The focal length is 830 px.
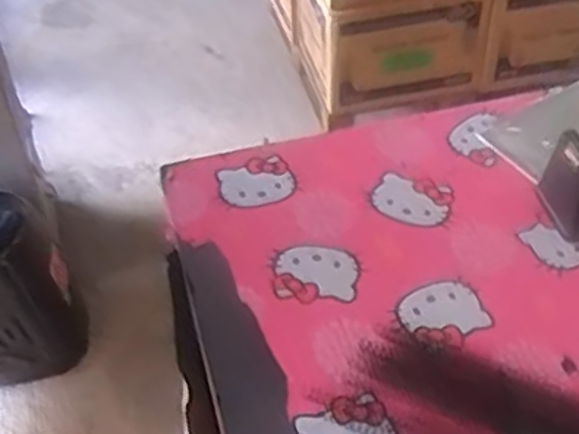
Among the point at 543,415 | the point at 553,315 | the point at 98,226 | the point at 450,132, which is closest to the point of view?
the point at 543,415

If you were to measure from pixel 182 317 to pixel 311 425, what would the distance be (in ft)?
0.543

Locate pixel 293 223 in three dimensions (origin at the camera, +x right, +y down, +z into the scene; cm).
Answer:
(0.5, 0.7, 84.6)

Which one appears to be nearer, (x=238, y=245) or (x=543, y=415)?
(x=543, y=415)

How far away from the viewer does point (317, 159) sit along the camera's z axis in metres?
0.913

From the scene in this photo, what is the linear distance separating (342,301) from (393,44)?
155.5 centimetres

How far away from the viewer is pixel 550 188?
2.740 ft

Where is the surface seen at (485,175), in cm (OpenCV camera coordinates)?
(21.1, -4.4, 88.8)

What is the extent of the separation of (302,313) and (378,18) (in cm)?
151.4

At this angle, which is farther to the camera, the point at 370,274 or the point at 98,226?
the point at 98,226

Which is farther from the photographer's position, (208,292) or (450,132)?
(450,132)

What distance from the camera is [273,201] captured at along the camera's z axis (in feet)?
2.857

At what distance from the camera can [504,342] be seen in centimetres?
72.8

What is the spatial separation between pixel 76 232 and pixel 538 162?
129.3 cm

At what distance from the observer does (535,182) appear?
2.855 ft

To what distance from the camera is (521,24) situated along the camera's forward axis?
225.5 centimetres

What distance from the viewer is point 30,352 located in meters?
1.748

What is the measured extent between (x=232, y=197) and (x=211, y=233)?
0.055 meters

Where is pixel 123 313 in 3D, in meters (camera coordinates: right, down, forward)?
(-0.391, 0.228, 1.984)

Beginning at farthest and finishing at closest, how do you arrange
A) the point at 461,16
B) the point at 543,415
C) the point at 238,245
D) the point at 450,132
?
the point at 461,16 > the point at 450,132 > the point at 238,245 > the point at 543,415

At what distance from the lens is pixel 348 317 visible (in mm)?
752

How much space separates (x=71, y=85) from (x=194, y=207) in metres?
1.884

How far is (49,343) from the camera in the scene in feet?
5.714
